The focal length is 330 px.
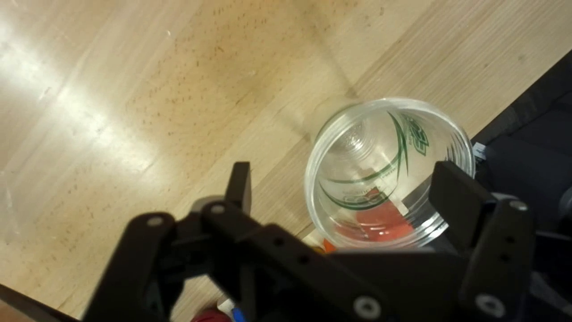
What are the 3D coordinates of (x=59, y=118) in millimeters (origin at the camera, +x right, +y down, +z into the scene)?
(-184, -36, 266)

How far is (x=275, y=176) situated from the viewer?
30.2cm

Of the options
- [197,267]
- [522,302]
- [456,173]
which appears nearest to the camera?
[522,302]

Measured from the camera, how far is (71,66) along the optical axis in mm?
253

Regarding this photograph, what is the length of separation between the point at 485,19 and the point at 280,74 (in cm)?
17.6

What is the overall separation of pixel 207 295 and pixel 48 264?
5.94 inches

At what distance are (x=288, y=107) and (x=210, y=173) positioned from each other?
91mm

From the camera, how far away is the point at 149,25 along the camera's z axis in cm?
24.9

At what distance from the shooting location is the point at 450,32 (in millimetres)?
272

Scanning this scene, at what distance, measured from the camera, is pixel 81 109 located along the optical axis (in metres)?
0.27

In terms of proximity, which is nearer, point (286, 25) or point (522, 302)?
point (522, 302)

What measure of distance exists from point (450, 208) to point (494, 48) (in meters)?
0.21

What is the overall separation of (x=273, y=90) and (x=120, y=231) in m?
0.19

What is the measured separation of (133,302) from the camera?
0.07 metres

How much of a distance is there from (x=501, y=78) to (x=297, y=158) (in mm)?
193

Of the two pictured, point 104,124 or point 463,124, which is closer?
point 104,124

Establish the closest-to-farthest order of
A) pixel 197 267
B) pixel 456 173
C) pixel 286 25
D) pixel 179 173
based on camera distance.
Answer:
1. pixel 197 267
2. pixel 456 173
3. pixel 286 25
4. pixel 179 173

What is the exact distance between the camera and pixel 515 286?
72mm

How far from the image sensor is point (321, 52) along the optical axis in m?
0.27

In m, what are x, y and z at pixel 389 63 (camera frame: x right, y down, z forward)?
(0.087, -0.083, 0.276)

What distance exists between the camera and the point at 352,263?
8.7 centimetres

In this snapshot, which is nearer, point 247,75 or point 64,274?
point 247,75

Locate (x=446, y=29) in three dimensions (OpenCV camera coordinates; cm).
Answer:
(13.2, -11.0, 27.1)
